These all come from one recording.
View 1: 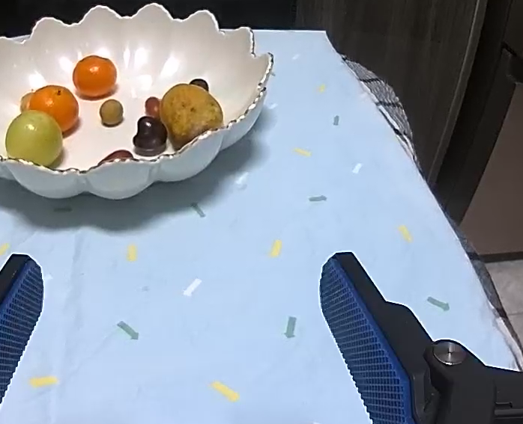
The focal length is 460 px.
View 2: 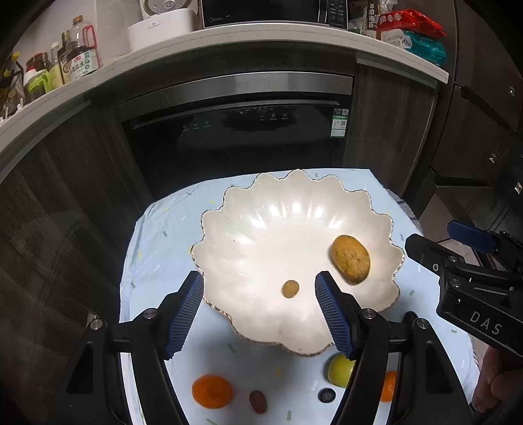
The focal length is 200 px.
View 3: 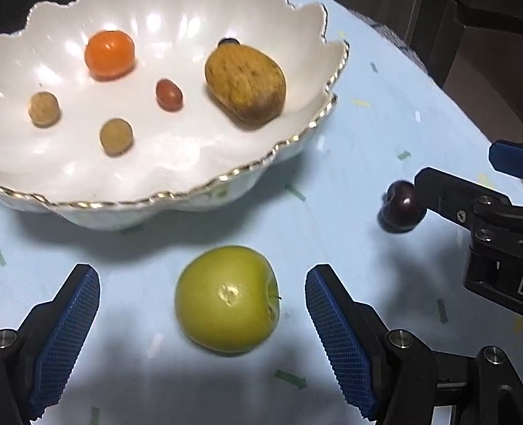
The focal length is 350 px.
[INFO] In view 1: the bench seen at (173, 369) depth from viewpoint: 240 mm
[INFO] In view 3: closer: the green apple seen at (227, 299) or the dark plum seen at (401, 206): the green apple
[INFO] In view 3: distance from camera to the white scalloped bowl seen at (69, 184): 194 mm
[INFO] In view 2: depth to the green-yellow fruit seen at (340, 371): 159 mm
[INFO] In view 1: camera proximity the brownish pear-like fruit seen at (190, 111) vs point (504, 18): the brownish pear-like fruit seen at (190, 111)
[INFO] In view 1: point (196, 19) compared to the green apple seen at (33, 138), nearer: the green apple seen at (33, 138)
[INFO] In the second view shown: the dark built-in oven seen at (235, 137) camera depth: 465 mm
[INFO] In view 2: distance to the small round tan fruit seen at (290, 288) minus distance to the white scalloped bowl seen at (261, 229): -83 mm
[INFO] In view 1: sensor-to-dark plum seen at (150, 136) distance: 357 mm
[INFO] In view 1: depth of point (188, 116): 356 mm
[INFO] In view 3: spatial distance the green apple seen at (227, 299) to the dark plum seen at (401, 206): 117 mm
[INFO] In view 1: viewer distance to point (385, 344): 87 mm
